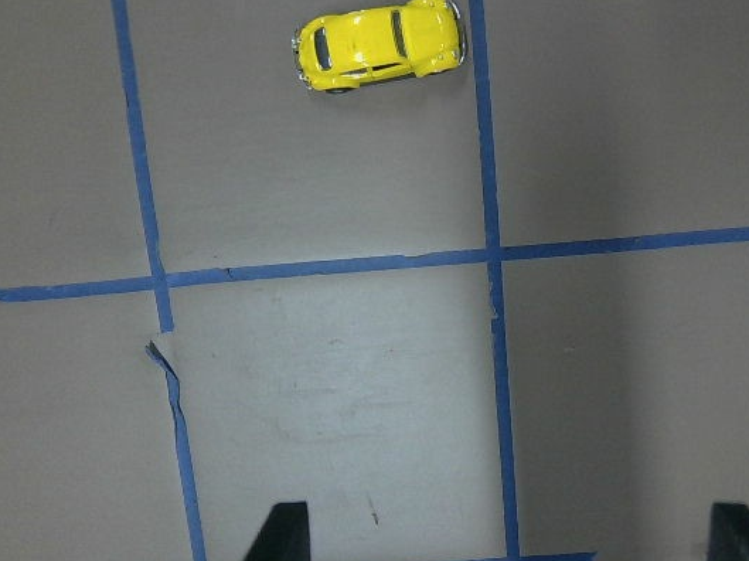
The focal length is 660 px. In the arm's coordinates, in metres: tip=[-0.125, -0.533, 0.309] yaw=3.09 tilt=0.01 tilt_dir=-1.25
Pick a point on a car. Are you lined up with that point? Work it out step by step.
Car: at (344, 53)
Where the gripper would land: (475, 314)
Gap right in the image: about -0.081 m
Gap up in the image: about 0.176 m
Image right, in the arm's axes = (cos(yaw), sin(yaw)) = (cos(3.09), sin(3.09)) = (-0.999, 0.052)
Image up, in the arm's axes = (-sin(yaw), cos(yaw)) = (-0.052, -0.999)
Move = gap right * image right + gap up * image up = -0.081 * (-0.999, 0.052) + 0.176 * (-0.052, -0.999) = (0.072, -0.180) m
New position = tip + move = (-0.125, -0.533) + (0.072, -0.180) = (-0.053, -0.713) m
Distance to move = sqrt(0.072^2 + (-0.180)^2) = 0.194 m
Lined up (within 0.02 m)? 0.194 >= 0.02, so no
